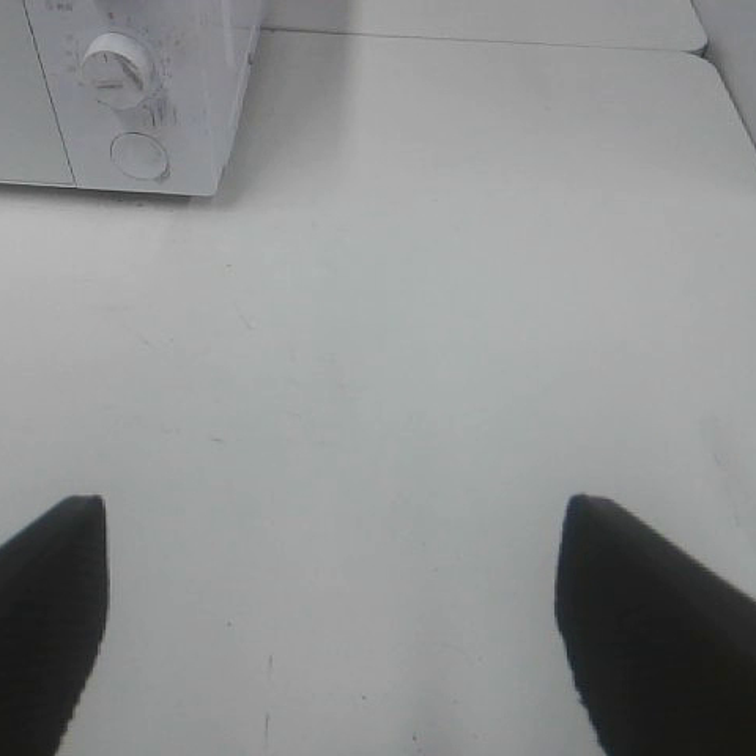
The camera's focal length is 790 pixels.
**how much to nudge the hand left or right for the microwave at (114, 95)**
left 11.7 cm

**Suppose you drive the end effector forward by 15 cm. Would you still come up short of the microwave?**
yes

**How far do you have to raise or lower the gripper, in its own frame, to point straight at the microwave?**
up 4.6 cm

